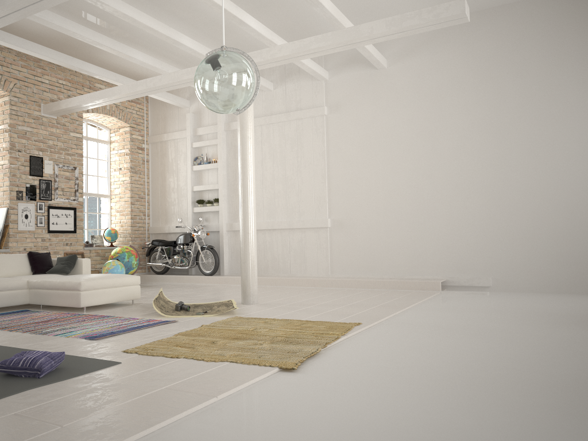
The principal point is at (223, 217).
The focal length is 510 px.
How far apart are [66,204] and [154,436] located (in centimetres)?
871

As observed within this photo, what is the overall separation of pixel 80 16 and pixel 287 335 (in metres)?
6.74

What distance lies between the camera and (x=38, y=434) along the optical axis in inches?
92.9

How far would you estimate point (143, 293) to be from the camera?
30.1 feet

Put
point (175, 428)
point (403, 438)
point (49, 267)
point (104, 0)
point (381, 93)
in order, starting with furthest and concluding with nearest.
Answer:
point (381, 93)
point (49, 267)
point (104, 0)
point (175, 428)
point (403, 438)

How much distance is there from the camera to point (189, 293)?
9124mm

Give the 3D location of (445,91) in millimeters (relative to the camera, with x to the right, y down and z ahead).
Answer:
(3918, -2230, 9040)

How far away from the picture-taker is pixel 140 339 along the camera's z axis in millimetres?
4693

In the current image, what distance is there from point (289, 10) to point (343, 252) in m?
4.55

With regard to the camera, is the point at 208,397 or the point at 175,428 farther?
the point at 208,397

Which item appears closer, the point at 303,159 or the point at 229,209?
the point at 303,159

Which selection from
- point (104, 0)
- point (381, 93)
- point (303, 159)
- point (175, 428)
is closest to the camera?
point (175, 428)

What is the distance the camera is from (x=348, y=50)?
10030mm

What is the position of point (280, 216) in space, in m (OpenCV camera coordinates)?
(1.19, -0.04, 10.70)

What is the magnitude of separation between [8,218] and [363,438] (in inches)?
334

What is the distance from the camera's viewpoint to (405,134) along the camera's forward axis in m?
9.38

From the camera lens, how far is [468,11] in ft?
20.1

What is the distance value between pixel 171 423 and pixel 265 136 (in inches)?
352

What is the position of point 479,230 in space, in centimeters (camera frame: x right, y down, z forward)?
(434, 21, 867)

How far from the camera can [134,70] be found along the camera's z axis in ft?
37.6

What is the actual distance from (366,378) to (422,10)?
4812mm

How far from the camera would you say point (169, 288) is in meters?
10.2

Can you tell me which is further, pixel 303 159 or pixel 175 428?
pixel 303 159
